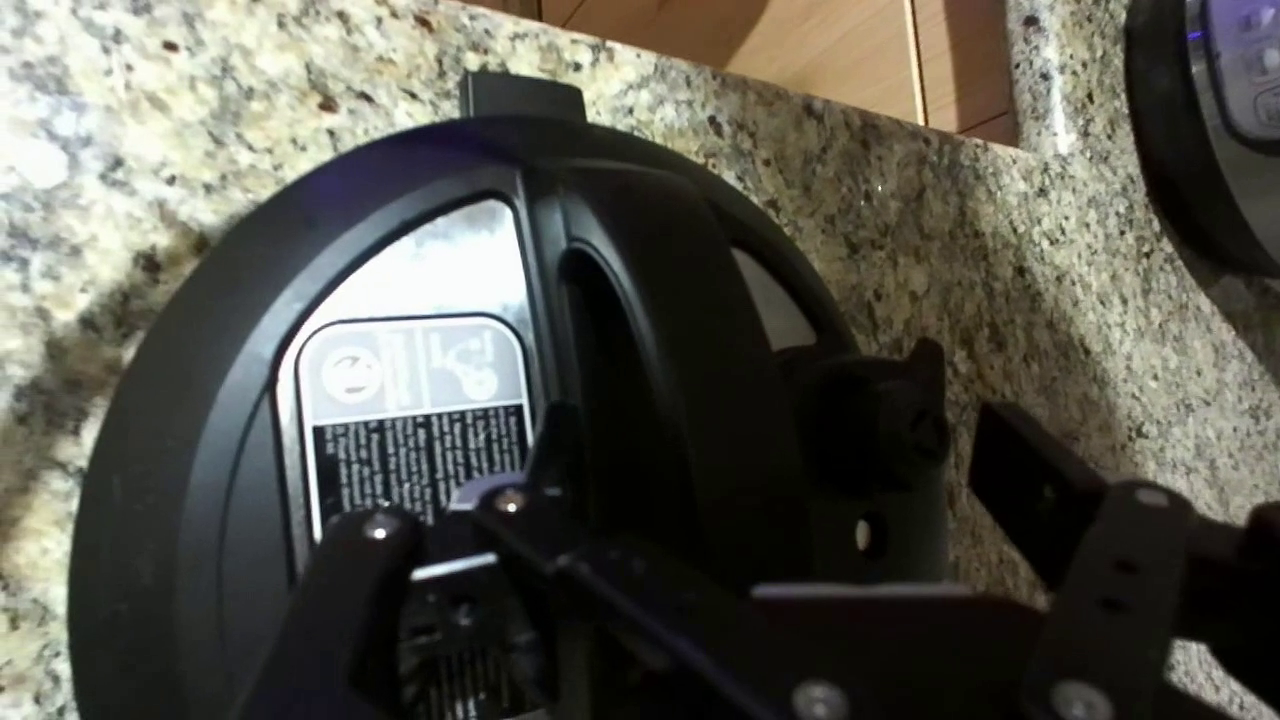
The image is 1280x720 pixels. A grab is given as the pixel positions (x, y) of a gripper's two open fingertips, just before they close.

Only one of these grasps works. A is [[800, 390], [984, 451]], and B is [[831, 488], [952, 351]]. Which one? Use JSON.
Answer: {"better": "A", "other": "slips"}

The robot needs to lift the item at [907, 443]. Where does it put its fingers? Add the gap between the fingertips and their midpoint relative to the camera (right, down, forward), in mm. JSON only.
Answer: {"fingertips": [[817, 419], [968, 432]], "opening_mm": 47, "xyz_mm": [64, 16, 187]}

